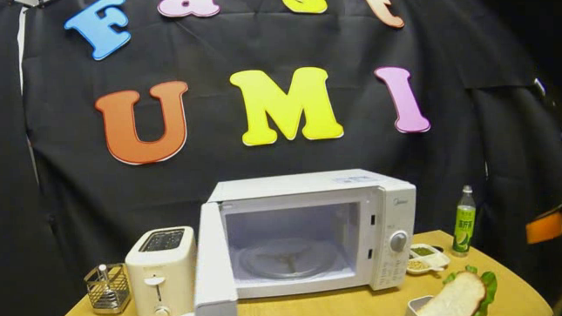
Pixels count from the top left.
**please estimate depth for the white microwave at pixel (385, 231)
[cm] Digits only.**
48.9

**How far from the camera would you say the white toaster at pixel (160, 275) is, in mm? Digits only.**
387

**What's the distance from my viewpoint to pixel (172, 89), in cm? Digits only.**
82.9

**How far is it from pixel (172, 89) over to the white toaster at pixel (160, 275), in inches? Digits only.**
26.3

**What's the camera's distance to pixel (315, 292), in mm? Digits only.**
516

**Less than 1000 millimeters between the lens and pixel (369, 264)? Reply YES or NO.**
YES

